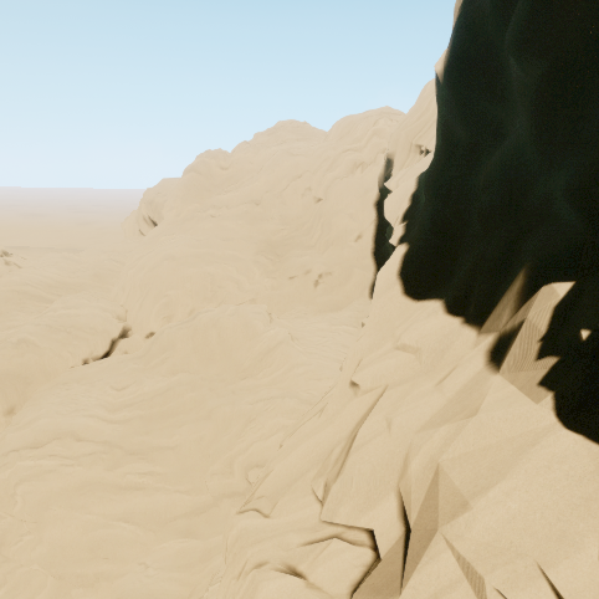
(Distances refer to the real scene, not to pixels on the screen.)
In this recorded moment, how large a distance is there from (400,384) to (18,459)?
72.9ft

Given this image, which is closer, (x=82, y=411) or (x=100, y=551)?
(x=100, y=551)

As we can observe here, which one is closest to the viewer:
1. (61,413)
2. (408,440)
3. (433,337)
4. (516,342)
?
(516,342)

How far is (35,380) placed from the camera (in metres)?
26.2

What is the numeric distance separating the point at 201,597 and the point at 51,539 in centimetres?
834

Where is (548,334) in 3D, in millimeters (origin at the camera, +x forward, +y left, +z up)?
(4607, -2961, -430)

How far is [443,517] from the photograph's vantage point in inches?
166

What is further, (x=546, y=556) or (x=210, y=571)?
(x=210, y=571)

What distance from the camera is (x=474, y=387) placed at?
570 centimetres

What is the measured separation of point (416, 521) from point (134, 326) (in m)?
30.0

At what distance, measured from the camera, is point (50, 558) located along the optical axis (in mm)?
19199

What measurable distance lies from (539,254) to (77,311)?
103ft

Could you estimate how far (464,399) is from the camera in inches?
219

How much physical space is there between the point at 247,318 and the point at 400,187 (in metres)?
13.8

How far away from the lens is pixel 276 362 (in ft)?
74.6

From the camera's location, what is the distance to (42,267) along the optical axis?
124ft

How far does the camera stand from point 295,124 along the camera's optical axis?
50.7 metres

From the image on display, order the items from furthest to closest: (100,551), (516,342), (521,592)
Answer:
(100,551) → (516,342) → (521,592)

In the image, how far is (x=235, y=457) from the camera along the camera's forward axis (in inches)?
774

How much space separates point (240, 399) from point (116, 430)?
7190 millimetres

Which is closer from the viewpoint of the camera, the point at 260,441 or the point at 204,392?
the point at 260,441

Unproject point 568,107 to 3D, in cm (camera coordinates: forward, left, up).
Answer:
(482, -323, 229)

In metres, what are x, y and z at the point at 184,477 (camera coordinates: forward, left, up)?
(20.49, 6.00, -9.39)
